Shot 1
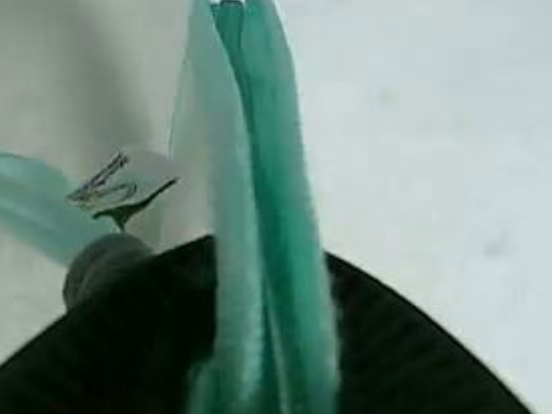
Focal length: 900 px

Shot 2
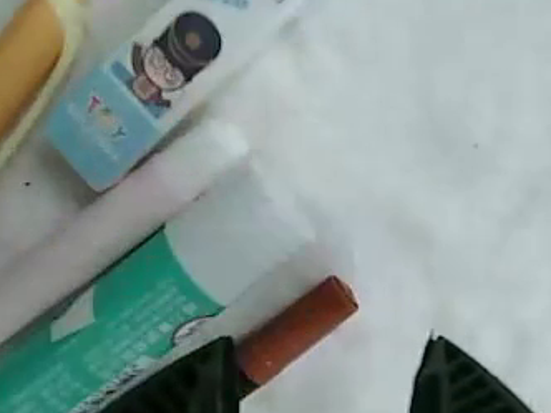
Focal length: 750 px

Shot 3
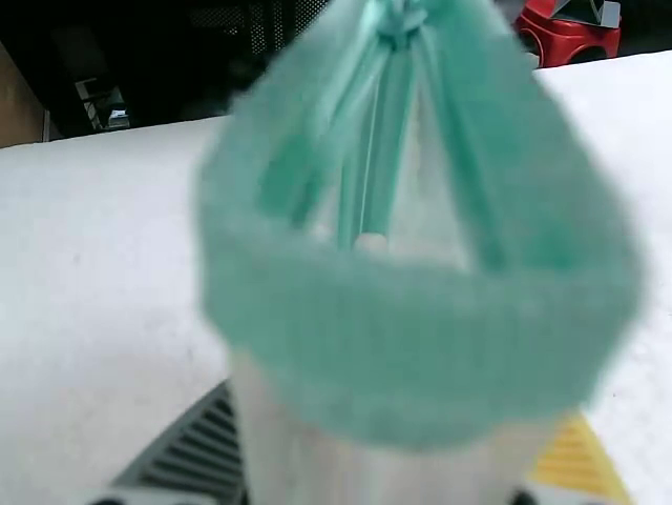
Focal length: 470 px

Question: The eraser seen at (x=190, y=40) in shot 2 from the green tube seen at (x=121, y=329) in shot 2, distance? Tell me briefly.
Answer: They're about 5.9 centimeters apart.

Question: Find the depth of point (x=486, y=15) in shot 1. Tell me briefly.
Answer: The depth is 38.5 centimeters.

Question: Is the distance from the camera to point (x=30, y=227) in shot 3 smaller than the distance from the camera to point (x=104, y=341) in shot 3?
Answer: No

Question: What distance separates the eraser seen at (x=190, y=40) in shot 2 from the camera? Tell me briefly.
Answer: 14.8 centimeters or so.

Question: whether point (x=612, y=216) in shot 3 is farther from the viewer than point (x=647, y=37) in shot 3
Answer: No

